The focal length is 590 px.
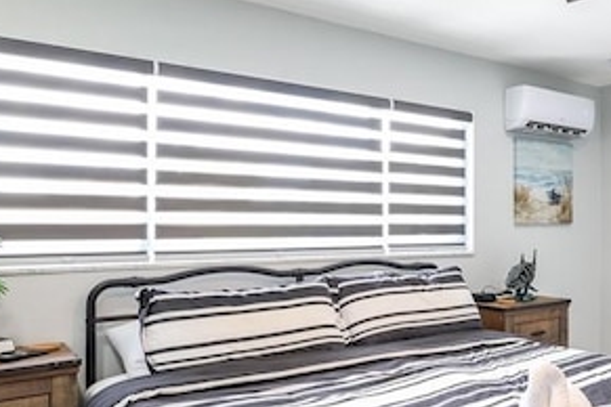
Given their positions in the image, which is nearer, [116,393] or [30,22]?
[116,393]

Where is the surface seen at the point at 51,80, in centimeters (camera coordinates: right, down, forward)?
(-110, -55, 285)

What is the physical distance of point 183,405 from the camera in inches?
84.7

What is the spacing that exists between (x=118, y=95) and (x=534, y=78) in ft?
9.88

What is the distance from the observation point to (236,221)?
3232 mm

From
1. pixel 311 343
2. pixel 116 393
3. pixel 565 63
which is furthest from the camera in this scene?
pixel 565 63

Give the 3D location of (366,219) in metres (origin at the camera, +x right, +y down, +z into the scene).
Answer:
(0.40, 0.10, 3.63)

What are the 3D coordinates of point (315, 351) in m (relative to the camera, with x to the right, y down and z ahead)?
(0.07, 0.67, 2.71)

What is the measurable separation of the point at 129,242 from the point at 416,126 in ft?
6.30

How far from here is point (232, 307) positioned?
8.79 feet

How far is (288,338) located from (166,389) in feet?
2.01

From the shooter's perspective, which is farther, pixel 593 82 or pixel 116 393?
pixel 593 82

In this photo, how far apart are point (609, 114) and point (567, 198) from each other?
0.88 m

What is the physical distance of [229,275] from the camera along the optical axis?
10.4ft

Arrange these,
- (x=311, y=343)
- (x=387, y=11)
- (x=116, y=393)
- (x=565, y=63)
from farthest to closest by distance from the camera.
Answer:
(x=565, y=63)
(x=387, y=11)
(x=311, y=343)
(x=116, y=393)

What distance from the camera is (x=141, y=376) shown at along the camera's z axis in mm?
2461

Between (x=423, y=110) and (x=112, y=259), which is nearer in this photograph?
(x=112, y=259)

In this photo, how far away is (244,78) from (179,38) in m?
0.37

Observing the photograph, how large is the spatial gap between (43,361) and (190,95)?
4.63 ft

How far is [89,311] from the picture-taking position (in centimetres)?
282

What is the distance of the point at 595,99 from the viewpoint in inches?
184

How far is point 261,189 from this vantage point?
3.30 meters

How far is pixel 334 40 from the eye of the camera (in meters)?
3.51
